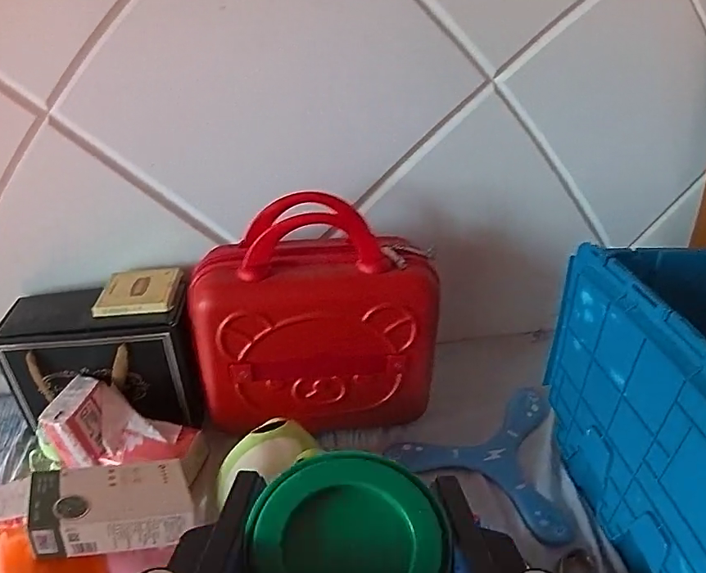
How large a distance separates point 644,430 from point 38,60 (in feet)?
2.607

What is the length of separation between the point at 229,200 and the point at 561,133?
0.504 metres

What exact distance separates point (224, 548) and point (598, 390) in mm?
470

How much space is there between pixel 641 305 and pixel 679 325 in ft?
0.152

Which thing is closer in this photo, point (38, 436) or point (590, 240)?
point (38, 436)

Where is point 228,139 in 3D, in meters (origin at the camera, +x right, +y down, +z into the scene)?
(-0.160, -0.195, 0.626)

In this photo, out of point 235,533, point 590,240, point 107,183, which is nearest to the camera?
point 235,533

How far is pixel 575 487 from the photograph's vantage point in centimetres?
56.4

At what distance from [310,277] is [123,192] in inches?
11.64

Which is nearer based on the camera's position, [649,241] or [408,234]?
[408,234]

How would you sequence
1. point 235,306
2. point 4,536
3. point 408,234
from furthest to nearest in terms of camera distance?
point 408,234
point 235,306
point 4,536

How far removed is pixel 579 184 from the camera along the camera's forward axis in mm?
760

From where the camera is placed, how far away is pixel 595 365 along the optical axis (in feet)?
1.527

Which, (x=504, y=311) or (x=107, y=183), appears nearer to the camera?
(x=107, y=183)

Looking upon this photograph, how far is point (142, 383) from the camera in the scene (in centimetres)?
60.2

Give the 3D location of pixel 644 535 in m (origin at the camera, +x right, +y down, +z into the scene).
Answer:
(0.275, 0.220, 0.368)

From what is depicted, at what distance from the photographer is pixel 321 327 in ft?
1.854

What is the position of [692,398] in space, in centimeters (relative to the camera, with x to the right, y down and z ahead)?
(27.2, 7.9, 32.9)

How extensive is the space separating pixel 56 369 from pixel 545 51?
2.644 feet

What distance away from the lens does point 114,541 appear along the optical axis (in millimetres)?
323

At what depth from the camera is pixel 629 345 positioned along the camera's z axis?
1.344ft

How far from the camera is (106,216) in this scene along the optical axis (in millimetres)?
634

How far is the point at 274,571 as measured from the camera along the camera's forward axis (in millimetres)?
86
